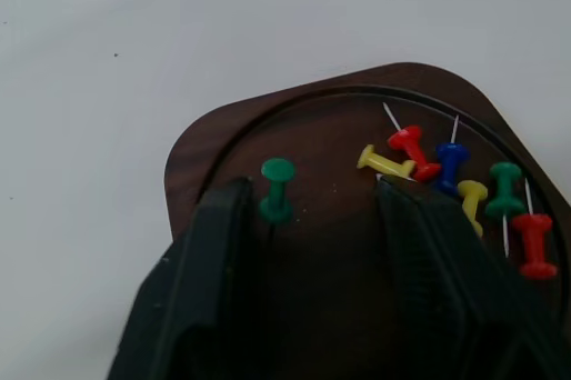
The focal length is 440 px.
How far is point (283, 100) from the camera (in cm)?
12.9
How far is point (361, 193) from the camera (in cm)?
11.3
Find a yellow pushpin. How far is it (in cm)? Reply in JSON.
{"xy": [370, 159], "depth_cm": 11.7}
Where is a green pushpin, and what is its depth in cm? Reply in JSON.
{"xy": [279, 170], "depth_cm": 9.7}
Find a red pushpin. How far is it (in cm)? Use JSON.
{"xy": [404, 139], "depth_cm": 11.9}
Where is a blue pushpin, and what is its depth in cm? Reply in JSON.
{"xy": [451, 153], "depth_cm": 11.7}
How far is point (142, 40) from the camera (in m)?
0.17
